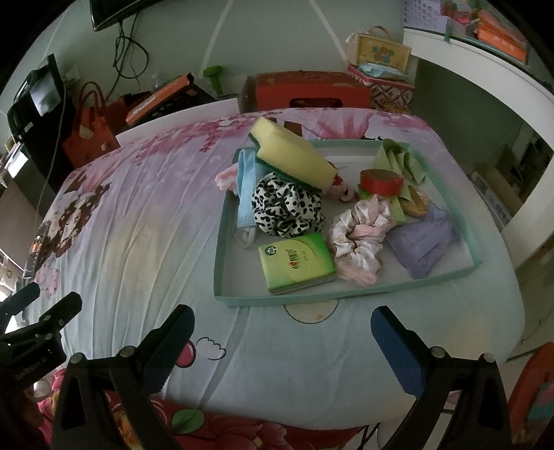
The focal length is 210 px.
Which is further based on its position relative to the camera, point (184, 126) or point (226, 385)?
point (184, 126)

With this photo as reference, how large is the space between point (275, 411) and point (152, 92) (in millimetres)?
996

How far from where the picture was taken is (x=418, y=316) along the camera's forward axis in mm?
171

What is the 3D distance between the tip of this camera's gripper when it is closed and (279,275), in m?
0.06

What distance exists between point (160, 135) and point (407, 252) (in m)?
0.59

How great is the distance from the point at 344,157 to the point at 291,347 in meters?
0.28

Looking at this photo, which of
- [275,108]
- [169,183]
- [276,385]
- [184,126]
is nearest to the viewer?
[276,385]

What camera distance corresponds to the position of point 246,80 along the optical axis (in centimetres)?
61.1

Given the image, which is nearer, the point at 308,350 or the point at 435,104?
the point at 308,350

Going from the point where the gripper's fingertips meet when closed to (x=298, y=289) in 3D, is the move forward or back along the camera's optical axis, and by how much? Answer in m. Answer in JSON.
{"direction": "forward", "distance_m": 0.065}

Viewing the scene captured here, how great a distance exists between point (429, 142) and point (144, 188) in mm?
579

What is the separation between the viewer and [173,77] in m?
0.54

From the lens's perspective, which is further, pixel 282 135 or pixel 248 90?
pixel 248 90

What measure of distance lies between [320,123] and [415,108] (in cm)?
75.5

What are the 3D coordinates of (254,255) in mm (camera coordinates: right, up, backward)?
(-28, -12, -225)

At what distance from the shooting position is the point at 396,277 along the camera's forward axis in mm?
195

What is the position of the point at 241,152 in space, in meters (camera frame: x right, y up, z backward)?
(-0.044, 0.102, -0.219)

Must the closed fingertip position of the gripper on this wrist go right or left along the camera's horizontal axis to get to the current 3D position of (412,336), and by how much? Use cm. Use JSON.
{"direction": "right", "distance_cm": 5.6}

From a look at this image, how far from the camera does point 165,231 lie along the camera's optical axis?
10.10 inches

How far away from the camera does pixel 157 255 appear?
0.23 metres

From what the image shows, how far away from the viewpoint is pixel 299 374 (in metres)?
0.16

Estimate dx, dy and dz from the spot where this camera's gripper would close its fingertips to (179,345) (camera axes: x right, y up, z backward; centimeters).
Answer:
(-5.0, -1.3, 4.3)

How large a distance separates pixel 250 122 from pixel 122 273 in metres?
0.39

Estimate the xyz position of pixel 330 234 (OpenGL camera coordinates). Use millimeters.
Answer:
(50, 10, -209)

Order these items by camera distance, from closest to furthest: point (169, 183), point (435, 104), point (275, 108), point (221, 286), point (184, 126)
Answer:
point (221, 286), point (169, 183), point (184, 126), point (275, 108), point (435, 104)

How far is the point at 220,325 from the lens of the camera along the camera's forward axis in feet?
0.61

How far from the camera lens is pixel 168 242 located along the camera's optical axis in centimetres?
24.7
